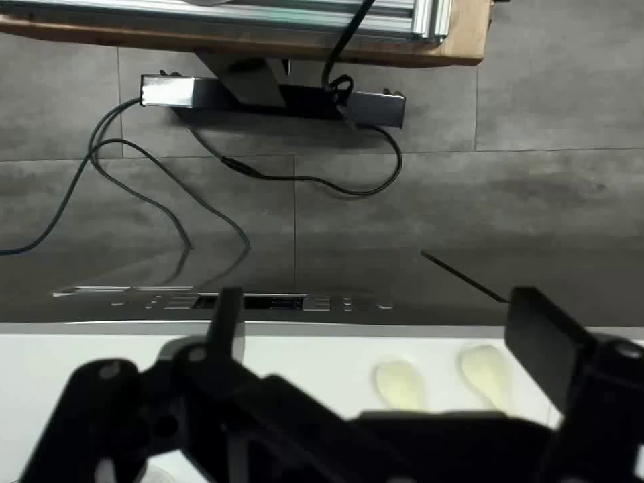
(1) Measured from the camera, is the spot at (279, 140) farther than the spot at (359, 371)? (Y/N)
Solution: Y
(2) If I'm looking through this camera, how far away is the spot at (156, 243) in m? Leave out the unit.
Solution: 1.35
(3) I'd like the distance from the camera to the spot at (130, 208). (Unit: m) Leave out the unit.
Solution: 1.34
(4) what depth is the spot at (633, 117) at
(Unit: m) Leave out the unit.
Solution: 1.30
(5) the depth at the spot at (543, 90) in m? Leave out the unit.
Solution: 1.30
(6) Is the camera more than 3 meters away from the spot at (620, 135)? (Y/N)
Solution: N
